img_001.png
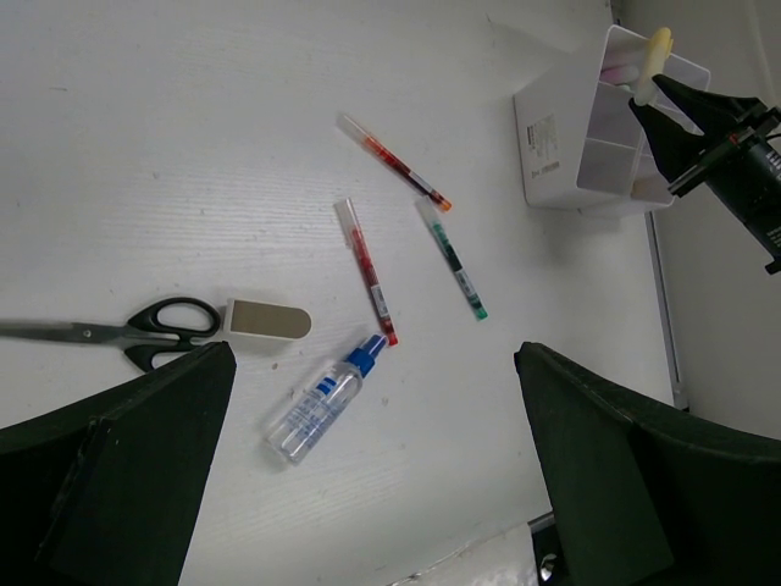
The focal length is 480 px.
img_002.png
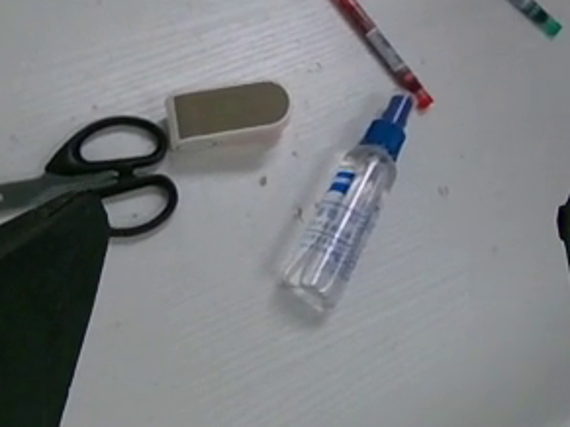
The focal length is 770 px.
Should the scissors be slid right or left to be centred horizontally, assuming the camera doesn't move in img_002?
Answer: Right
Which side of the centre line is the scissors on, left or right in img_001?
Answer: Left
